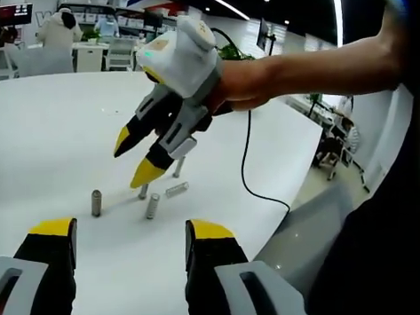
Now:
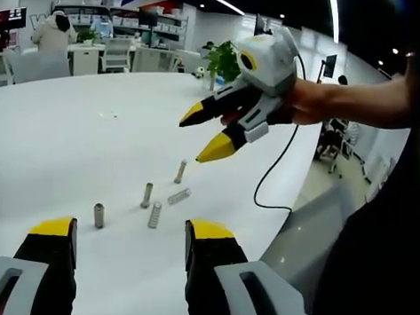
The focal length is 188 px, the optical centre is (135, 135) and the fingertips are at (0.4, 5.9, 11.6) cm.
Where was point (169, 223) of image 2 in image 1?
[166, 215]
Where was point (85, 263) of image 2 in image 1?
[82, 251]
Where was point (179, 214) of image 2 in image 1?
[177, 206]
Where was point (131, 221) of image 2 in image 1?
[129, 211]
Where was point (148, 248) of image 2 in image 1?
[146, 240]
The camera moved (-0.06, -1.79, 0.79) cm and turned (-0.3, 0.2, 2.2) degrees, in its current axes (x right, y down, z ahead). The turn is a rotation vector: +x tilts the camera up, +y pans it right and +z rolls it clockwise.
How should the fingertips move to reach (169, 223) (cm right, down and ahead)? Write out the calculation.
Match in image 1: (166, 215)
Lens distortion: too large to triangulate
Depth by eye ≈ 30.6 cm
Right of the camera ≈ 6.1 cm
Down from the camera ≈ 15.7 cm
From the fingertips = (right, down, depth) - fingertips = (6.1, 15.7, 30.6) - (0.4, 5.9, 11.6) = (5.7, 9.8, 19.0) cm
Between the fingers? no
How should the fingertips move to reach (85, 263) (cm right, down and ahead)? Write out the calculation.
Match in image 1: (82, 251)
Lens distortion: too large to triangulate
Depth by eye ≈ 22.4 cm
Right of the camera ≈ -7.3 cm
Down from the camera ≈ 19.1 cm
From the fingertips = (right, down, depth) - fingertips = (-7.3, 19.1, 22.4) - (0.4, 5.9, 11.6) = (-7.7, 13.2, 10.8) cm
Between the fingers? no
